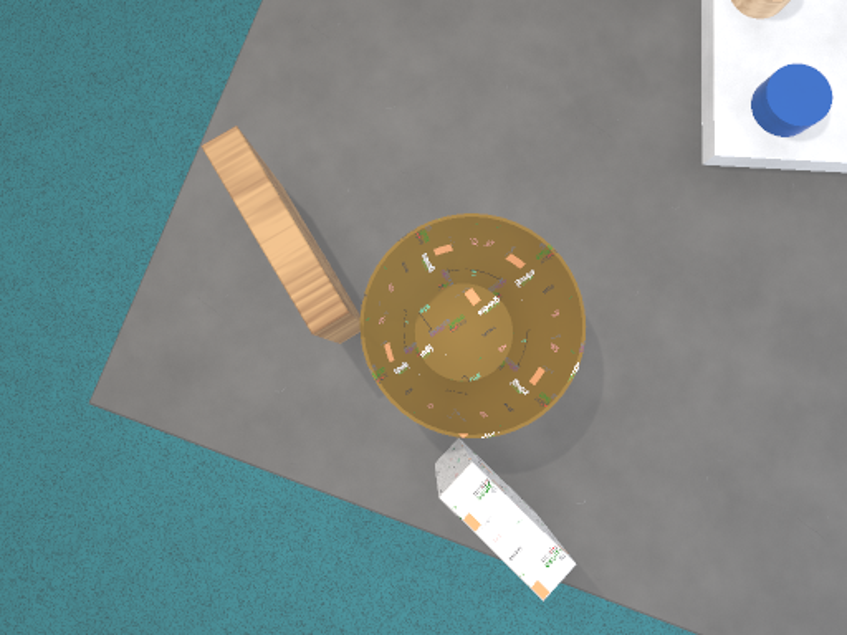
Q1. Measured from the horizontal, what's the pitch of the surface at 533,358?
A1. 65°.

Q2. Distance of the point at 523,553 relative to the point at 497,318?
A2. 6.8 inches.

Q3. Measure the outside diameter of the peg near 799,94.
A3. 2.0 inches.

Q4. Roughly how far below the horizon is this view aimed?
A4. 84°.

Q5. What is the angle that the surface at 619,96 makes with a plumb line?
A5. 90°.

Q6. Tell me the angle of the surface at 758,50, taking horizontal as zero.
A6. 0°.

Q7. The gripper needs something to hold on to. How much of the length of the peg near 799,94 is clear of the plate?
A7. 0.7 inches.

